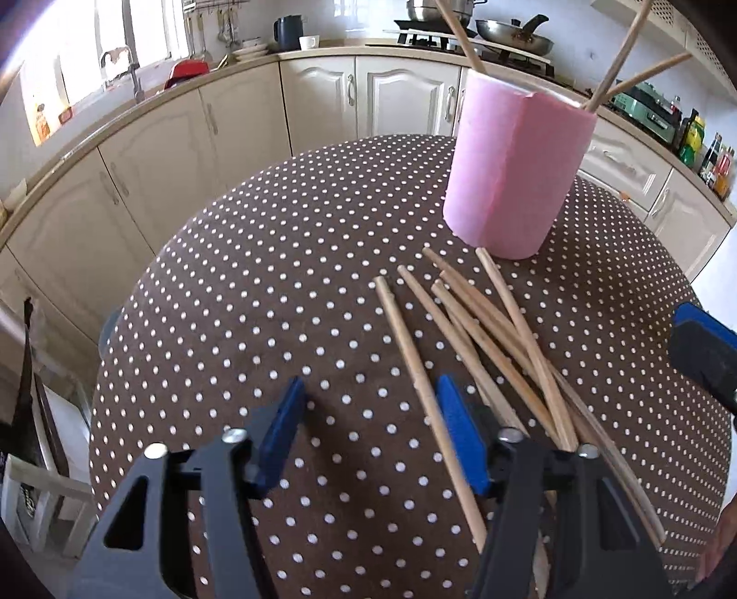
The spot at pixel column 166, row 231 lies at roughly 33.5 in from the camera.
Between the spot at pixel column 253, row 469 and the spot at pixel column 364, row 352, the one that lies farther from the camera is the spot at pixel column 364, row 352.
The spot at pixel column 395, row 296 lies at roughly 5.7 in from the camera.
